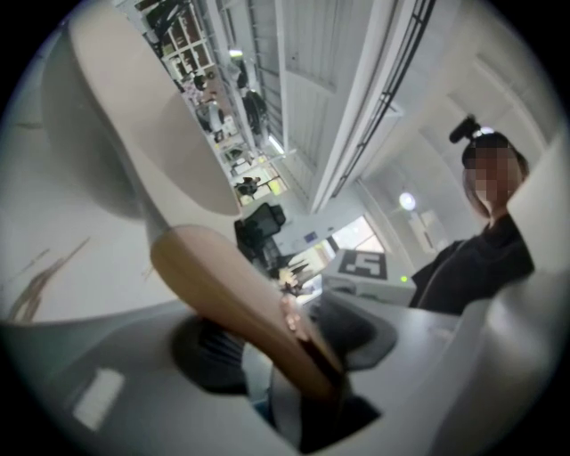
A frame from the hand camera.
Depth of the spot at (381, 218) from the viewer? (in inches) Approximately 175.6in
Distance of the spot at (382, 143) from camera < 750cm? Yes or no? Yes
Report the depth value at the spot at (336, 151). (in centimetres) Approximately 200.2cm
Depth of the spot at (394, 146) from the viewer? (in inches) Approximately 118.8in
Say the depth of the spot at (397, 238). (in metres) Approximately 4.100m
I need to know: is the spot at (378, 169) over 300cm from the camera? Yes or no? Yes
